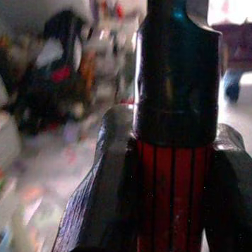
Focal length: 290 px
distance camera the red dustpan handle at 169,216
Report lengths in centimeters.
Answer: around 7.8 centimeters
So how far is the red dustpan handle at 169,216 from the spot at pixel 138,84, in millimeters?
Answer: around 37 millimeters
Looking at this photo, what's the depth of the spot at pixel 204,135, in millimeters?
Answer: around 70 millimeters
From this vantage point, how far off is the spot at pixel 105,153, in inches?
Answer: around 3.0 inches
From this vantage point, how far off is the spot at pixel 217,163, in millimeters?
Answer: around 77 millimeters
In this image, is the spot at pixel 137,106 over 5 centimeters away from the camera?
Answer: yes
